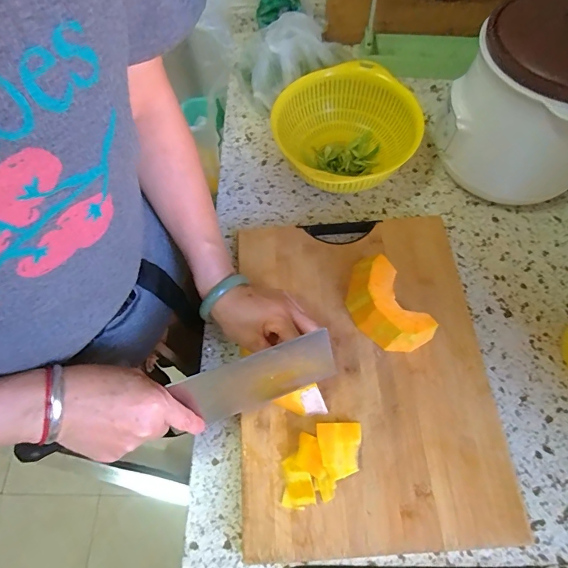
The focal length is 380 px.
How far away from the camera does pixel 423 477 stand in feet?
1.349

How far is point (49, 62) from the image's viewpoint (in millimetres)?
193

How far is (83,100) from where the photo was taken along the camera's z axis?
214 millimetres

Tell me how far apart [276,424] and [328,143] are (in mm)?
444

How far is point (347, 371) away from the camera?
0.465m

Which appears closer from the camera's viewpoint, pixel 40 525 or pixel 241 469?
pixel 241 469

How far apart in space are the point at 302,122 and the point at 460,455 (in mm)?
518

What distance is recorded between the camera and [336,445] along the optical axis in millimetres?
412

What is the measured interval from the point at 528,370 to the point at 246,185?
0.471 meters

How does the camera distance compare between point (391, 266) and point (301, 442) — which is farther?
point (391, 266)

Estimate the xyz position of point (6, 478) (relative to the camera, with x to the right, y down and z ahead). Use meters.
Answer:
(-0.815, 0.572, 1.126)

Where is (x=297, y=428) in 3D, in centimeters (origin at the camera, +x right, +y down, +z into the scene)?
(1.6, 16.5, 43.7)

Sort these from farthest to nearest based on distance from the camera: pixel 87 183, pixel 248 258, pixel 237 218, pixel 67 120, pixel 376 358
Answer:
pixel 237 218 > pixel 248 258 > pixel 376 358 > pixel 87 183 > pixel 67 120

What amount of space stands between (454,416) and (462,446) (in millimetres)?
33

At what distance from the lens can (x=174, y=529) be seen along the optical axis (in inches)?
42.95

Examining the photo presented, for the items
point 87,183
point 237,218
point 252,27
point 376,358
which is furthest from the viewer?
point 252,27

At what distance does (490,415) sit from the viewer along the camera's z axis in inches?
17.14

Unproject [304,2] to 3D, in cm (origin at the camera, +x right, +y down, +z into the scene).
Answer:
(3.9, -53.1, 72.3)

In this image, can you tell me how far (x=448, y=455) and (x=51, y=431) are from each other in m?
0.388

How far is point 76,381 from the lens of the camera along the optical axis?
0.311 meters

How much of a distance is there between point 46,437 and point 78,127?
0.236 meters

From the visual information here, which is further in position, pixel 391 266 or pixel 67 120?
pixel 391 266

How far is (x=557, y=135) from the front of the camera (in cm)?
42.4
